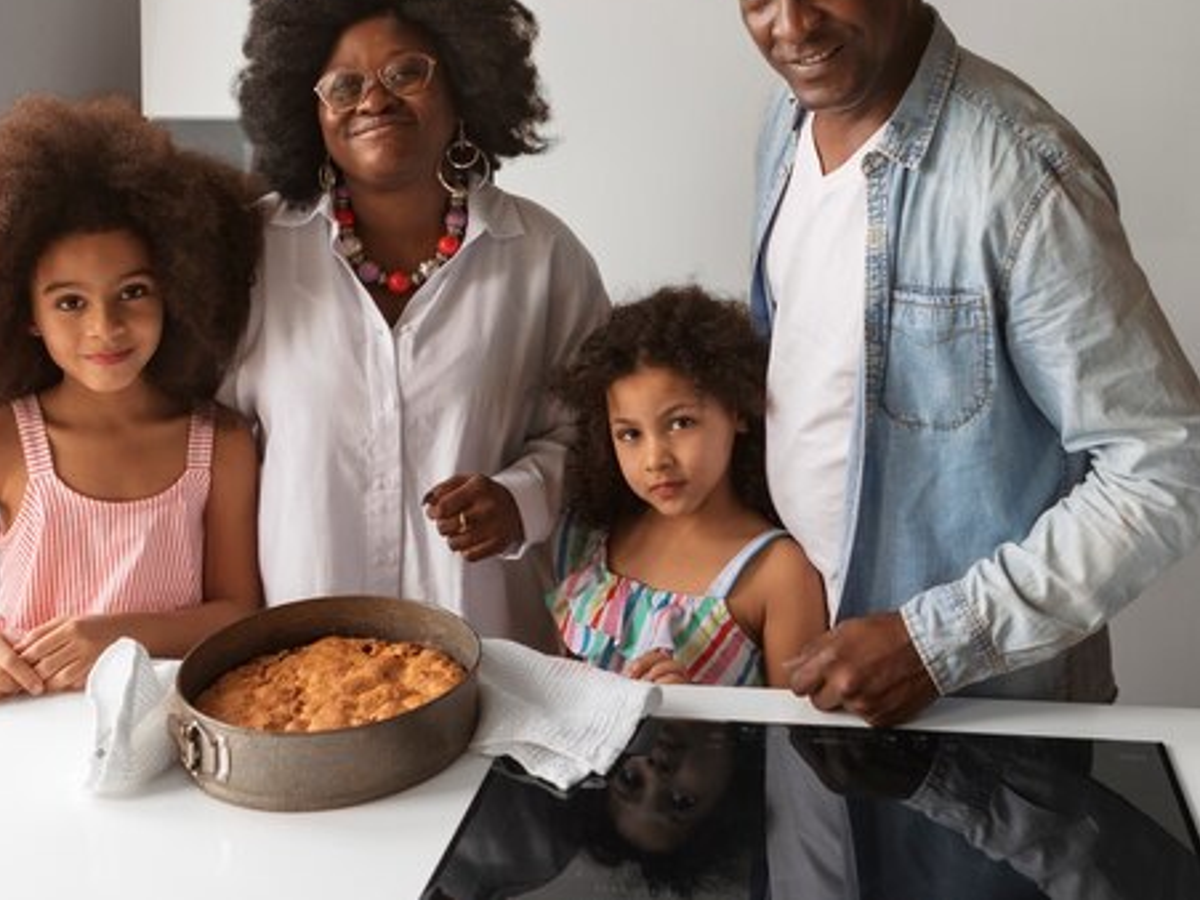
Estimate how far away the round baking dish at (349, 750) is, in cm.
117.7
